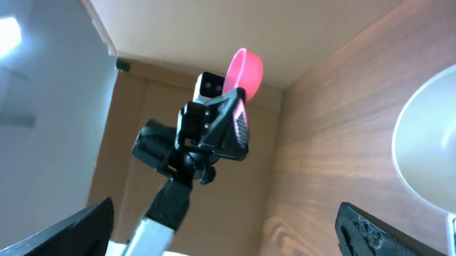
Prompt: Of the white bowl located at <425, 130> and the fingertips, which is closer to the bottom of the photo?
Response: The fingertips

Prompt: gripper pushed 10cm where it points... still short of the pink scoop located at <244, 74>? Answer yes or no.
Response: Yes

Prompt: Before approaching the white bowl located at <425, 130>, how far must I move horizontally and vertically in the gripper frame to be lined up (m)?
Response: right 0.270; down 0.061

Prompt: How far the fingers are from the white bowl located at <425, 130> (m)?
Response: 0.349

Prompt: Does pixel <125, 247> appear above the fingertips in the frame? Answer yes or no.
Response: No

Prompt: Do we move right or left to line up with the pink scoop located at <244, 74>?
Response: right

